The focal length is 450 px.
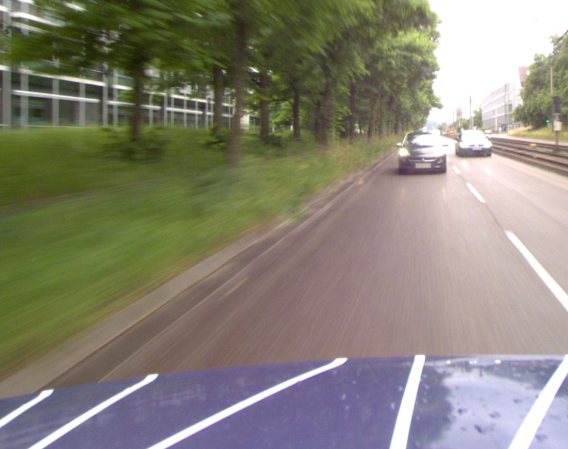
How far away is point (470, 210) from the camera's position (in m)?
8.38

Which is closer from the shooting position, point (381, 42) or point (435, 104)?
point (381, 42)

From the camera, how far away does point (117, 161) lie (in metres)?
16.8

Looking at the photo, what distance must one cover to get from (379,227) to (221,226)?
2.67 m

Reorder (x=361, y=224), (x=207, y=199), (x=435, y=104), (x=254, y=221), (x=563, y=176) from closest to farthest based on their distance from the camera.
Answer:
1. (x=254, y=221)
2. (x=207, y=199)
3. (x=361, y=224)
4. (x=563, y=176)
5. (x=435, y=104)

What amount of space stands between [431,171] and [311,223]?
31.2 ft

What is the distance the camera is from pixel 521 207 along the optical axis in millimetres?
8221

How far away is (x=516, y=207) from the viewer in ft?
27.3

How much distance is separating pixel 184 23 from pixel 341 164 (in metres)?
6.68

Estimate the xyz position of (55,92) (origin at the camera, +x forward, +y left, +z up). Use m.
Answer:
(36.00, 15.08, 9.45)

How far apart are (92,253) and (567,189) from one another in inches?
387

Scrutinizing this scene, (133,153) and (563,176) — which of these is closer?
(563,176)

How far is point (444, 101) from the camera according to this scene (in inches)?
2056

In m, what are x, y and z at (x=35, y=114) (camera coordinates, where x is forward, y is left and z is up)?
(41.38, 18.51, 9.06)

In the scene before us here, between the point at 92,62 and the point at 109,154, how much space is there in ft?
12.4

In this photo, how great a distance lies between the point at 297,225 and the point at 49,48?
12.3m

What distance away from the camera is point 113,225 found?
21.2 ft

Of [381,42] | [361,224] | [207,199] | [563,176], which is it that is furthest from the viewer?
[381,42]

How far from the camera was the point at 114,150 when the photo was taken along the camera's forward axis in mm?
17161

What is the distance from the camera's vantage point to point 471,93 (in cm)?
6833

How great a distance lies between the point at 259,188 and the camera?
27.1ft

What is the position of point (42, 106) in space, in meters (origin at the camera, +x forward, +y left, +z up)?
(36.33, 15.88, 8.49)
